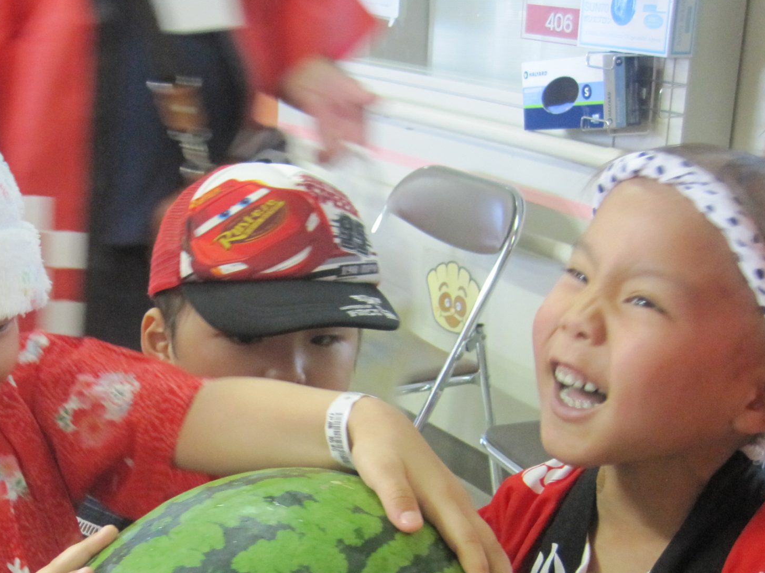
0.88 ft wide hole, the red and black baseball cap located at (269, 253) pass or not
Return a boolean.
True
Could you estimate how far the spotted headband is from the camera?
3.9 ft
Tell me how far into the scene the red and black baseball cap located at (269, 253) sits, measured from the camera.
5.0 ft
